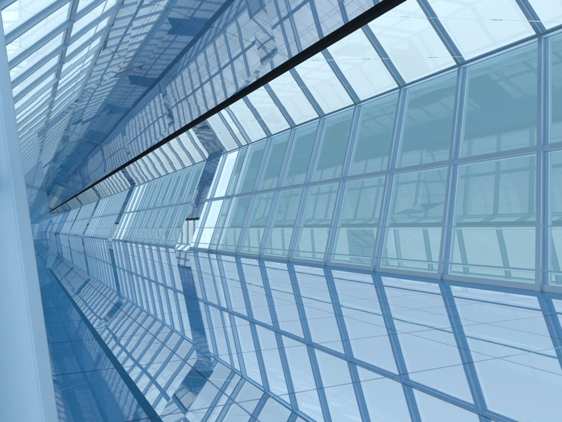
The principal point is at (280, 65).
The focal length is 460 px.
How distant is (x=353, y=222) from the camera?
4026 cm

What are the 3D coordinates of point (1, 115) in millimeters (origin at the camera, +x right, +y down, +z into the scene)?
(-551, 98, 916)

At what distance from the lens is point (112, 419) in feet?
7.29

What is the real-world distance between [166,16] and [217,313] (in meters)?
4.22

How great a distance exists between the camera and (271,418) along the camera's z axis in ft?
7.34

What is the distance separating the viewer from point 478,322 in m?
4.60

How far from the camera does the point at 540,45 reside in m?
8.97

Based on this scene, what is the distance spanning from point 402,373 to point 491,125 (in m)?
53.5

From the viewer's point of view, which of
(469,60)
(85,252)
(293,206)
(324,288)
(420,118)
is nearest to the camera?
(324,288)

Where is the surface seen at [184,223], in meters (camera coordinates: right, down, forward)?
(-4.30, 7.05, 20.76)

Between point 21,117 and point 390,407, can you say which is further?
point 21,117

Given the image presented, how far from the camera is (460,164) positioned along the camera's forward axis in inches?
379

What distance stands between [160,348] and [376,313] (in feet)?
8.36

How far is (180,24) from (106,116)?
24.1 ft

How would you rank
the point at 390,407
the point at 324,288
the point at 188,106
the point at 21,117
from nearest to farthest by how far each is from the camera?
the point at 390,407
the point at 324,288
the point at 188,106
the point at 21,117

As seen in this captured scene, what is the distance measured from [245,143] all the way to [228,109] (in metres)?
9.25

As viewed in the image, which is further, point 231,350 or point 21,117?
point 21,117

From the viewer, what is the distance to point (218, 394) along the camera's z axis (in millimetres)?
2570

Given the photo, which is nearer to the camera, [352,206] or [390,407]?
[390,407]

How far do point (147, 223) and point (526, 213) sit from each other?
4138 centimetres

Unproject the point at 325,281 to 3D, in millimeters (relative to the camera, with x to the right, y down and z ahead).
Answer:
(800, 3843, 8315)

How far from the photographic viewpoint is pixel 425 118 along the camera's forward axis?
49.2 metres

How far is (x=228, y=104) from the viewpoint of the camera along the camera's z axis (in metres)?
10.8
